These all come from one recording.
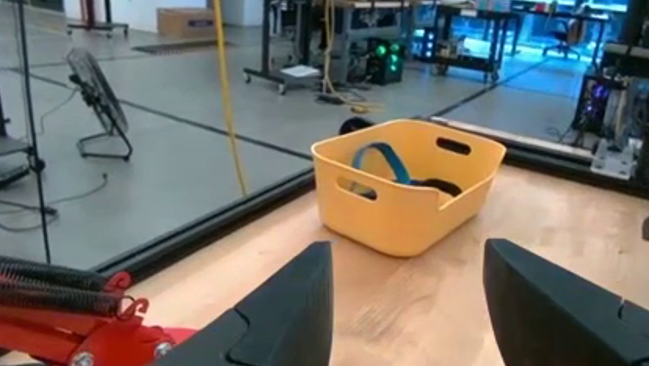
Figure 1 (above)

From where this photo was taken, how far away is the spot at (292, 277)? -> 0.09 m
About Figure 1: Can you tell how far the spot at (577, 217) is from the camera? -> 0.57 m
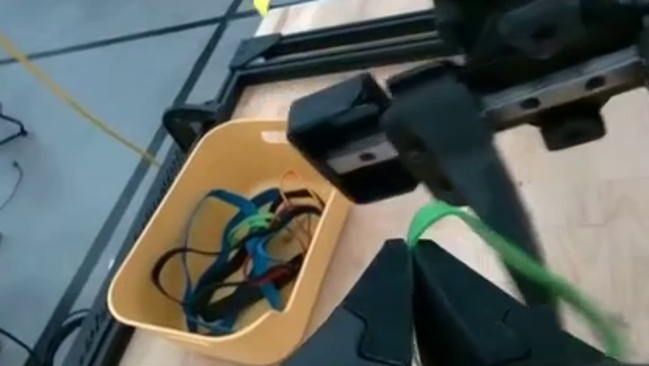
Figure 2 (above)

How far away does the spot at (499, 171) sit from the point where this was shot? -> 0.14 m
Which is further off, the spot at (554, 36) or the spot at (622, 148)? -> the spot at (622, 148)
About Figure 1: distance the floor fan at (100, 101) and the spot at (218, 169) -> 0.74 m
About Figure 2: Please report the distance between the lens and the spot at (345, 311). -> 0.07 m
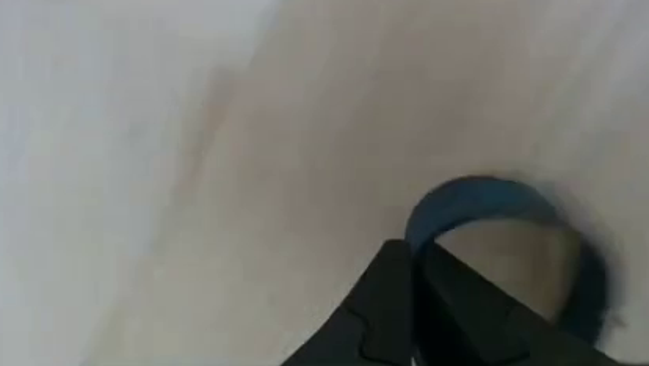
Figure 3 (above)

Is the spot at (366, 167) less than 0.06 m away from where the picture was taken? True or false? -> false
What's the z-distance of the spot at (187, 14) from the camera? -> 0.10 m
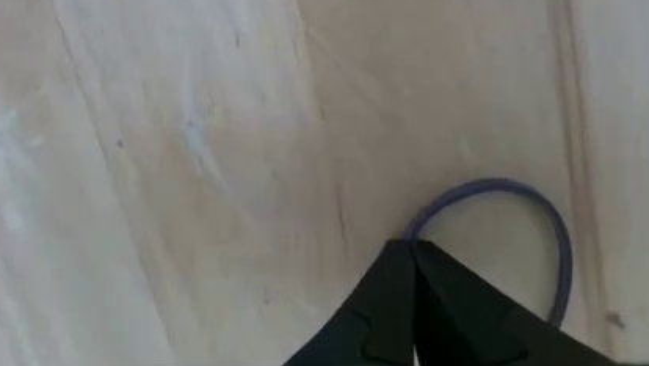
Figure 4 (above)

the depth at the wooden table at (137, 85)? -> 0.10 m
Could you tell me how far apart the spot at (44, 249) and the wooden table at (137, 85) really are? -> 0.04 m
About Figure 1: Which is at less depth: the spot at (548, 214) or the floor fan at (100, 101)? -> the spot at (548, 214)
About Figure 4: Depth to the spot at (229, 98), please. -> 0.10 m
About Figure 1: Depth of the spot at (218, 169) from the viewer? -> 2.83 m
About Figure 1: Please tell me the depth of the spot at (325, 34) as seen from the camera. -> 4.74 m
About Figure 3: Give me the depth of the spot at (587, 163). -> 0.10 m
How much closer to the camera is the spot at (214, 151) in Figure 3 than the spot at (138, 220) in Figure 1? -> 2.12 m
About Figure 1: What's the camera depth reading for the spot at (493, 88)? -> 4.75 m
